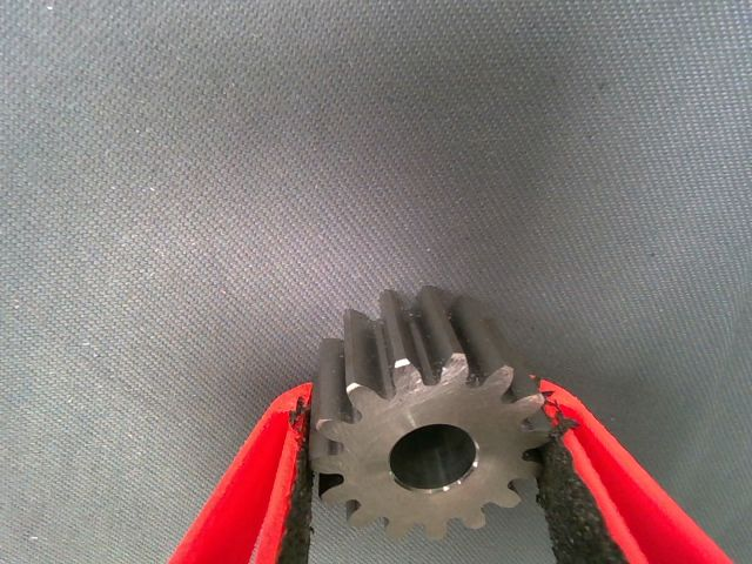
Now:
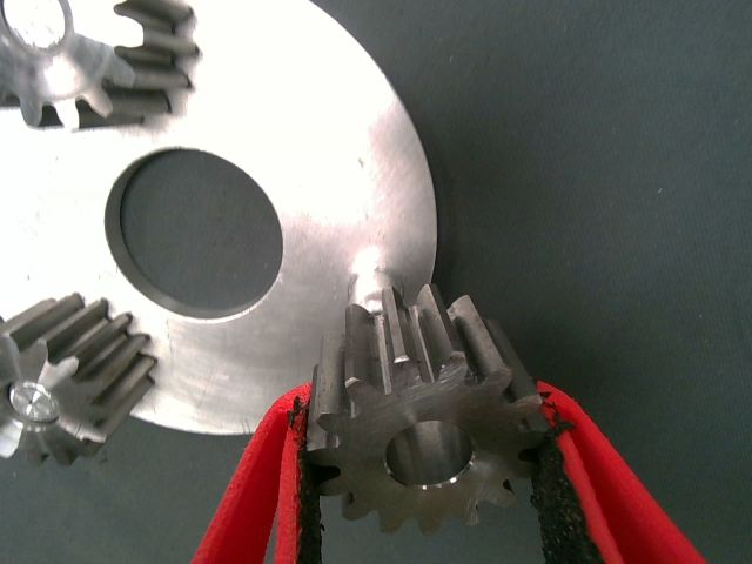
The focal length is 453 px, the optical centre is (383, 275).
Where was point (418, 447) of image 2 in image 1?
moved
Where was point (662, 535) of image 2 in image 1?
on the gripper
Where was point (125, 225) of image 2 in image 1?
out of view
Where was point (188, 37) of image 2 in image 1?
out of view
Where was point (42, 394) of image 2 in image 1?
out of view
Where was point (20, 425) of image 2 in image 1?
out of view
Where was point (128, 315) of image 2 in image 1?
out of view
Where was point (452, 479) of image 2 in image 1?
moved
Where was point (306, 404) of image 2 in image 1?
on the gripper
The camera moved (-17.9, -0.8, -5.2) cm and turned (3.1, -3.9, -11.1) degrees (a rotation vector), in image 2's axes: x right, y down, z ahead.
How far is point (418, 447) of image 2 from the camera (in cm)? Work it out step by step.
Same point in image 1: it moved, so can't triangulate
Depth ≈ 8.5 cm
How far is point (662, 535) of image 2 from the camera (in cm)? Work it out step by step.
Same point in image 1: it moves with the camera, so can't triangulate
Depth ≈ 6.0 cm
